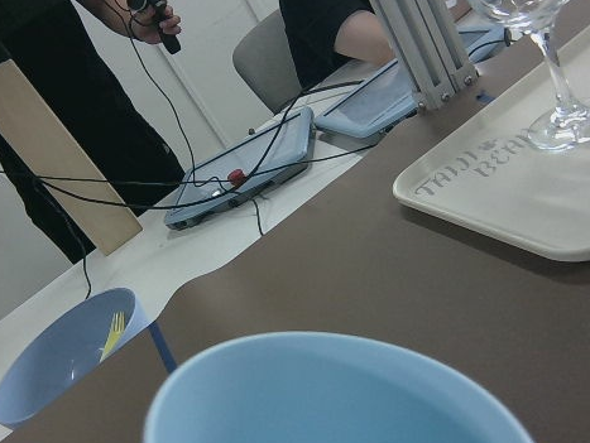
If I'm looking through this camera, how far away is the spot at x=97, y=81? Tell me briefly. -> I'd say 148.7cm.
Give the depth of the spot at x=257, y=212 relative to the camera. Tell me briefly. -> 92.8cm, roughly.
Going by depth from the camera, is the spot at x=85, y=403 the nearer one relative to the spot at x=180, y=102? -> Yes.
camera to the spot at x=144, y=147 distance pls
Tell me briefly. -> The depth is 156.7cm.
Which one is deeper in the image, the spot at x=321, y=341 or the spot at x=53, y=121? Tell me briefly. -> Farther: the spot at x=53, y=121
